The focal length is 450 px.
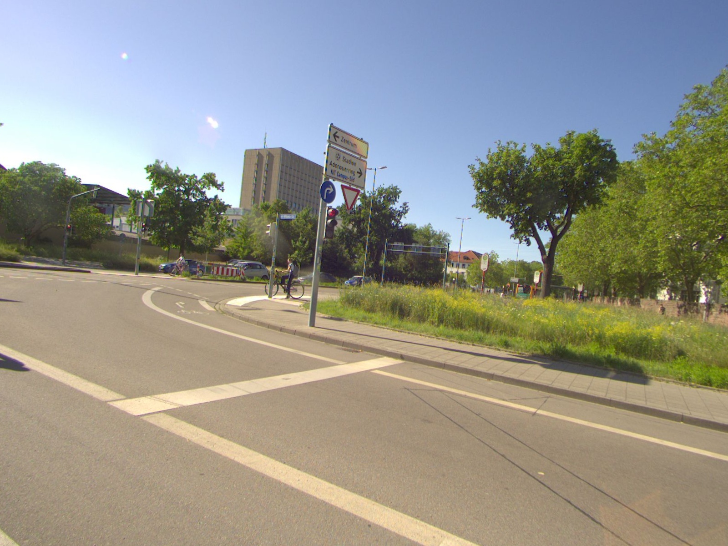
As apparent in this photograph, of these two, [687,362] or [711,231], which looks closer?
[687,362]

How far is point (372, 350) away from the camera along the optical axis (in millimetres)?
10017

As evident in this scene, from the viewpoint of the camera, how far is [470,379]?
8.31 m

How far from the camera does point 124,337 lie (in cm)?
811

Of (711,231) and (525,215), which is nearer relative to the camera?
(525,215)

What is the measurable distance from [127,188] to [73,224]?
39.7 feet

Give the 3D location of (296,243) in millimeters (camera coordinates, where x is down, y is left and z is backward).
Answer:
(-4402, 10514, -70547)

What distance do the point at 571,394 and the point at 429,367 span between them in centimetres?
269

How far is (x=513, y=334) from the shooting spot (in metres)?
13.0

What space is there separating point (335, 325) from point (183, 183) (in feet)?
158

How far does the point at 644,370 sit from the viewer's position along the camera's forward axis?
10.0m

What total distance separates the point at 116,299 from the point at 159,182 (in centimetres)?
4352

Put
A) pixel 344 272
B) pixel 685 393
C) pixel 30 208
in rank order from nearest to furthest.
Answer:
pixel 685 393 → pixel 30 208 → pixel 344 272

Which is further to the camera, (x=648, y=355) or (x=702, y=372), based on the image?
(x=648, y=355)

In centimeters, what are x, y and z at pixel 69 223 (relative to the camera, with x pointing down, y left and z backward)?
(-416, 2579, -3937)

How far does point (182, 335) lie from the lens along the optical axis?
922cm

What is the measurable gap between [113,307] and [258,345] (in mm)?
5439

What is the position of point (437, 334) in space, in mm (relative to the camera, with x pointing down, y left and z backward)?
(1661, -2087, -12638)

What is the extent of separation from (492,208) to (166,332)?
21160 mm

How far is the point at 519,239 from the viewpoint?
82.8 ft

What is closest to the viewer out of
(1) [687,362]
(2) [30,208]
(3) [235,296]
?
(1) [687,362]

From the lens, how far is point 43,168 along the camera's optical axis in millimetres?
40008

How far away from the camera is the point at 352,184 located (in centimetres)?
1270
